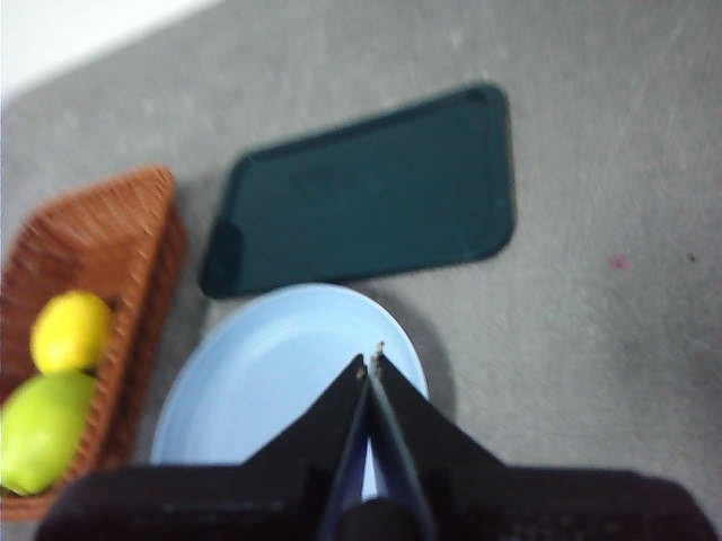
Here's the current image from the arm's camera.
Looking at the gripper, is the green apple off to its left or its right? Left.
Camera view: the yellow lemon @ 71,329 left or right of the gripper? Left.
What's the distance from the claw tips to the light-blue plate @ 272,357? 26.4 cm.
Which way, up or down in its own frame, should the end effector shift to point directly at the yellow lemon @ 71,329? Down.
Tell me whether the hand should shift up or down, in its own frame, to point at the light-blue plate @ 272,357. Down.
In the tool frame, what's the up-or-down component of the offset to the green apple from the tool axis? 14.1 cm down.
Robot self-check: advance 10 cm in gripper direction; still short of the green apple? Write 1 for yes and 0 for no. 1
